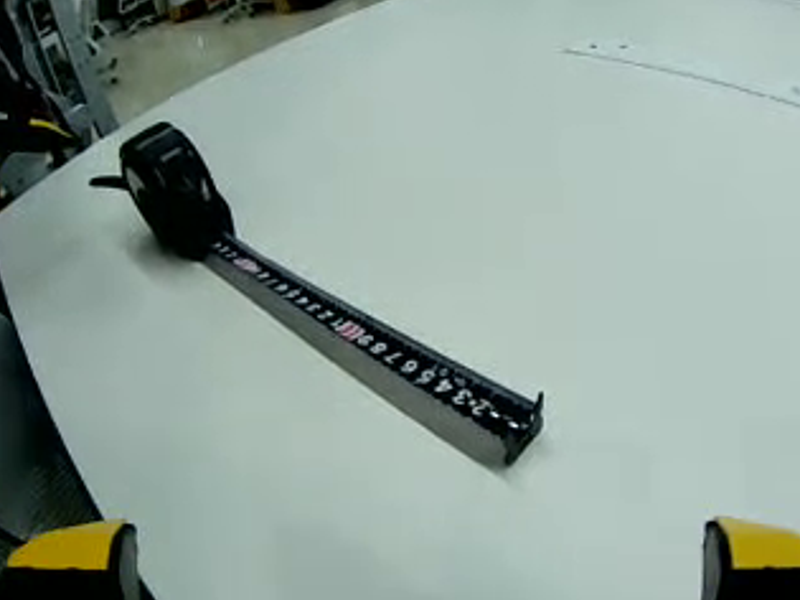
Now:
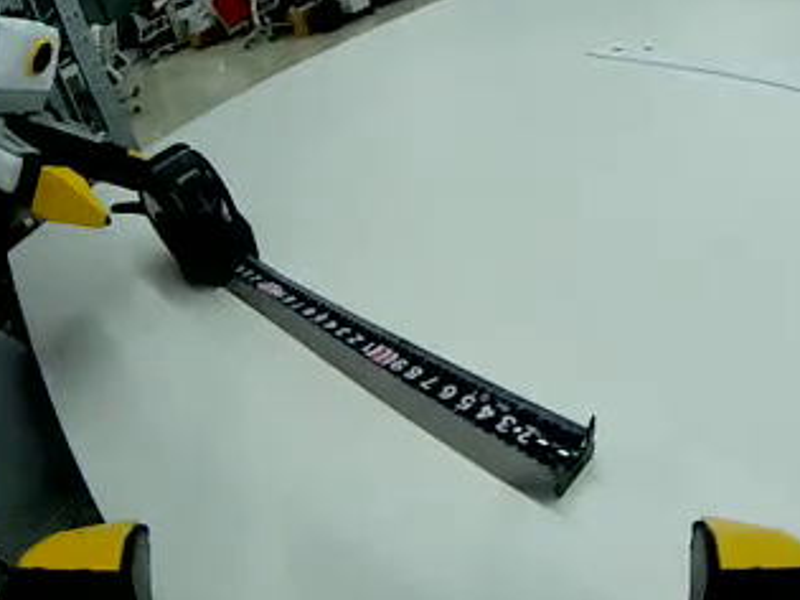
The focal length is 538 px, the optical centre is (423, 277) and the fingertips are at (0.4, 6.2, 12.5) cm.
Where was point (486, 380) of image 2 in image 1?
[444, 356]
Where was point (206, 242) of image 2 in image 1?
[186, 219]
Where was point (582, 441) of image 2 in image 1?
[531, 414]
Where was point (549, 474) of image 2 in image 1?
[500, 444]
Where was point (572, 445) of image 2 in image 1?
[522, 418]
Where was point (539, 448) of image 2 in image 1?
[492, 420]
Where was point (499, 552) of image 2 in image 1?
[456, 524]
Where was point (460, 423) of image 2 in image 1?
[421, 395]
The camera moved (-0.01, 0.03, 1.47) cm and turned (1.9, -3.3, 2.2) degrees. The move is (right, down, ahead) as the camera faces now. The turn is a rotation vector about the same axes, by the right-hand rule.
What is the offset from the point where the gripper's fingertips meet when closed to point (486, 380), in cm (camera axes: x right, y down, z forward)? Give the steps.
In image 1: (444, 356)
Lens distortion: small
Corrected for the turn = (444, 356) rotated by (-1.9, 3.3, -2.2) degrees = (479, 373)
Parallax in x = 479 - 486 = -7 px, too small to triangulate
Depth by eye ~ 21.4 cm
Right of the camera = (x - centre x) * depth / focal length = (486 - 423) * 21.4 / 538 = 2.5 cm
Down from the camera = (y - centre y) * depth / focal length = (380 - 277) * 21.4 / 538 = 4.1 cm
From the fingertips = (right, down, depth) - fingertips = (2.5, 4.1, 21.4) - (0.4, 6.2, 12.5) = (2.1, -2.1, 8.9) cm
Between the fingers? no
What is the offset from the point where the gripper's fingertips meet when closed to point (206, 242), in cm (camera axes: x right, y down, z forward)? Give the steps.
In image 1: (186, 219)
Lens distortion: too large to triangulate
Depth by eye ~ 32.4 cm
Right of the camera ~ -13.8 cm
Down from the camera ~ -2.2 cm
From the fingertips = (right, down, depth) - fingertips = (-13.8, -2.2, 32.4) - (0.4, 6.2, 12.5) = (-14.2, -8.4, 19.9) cm
Between the fingers? no
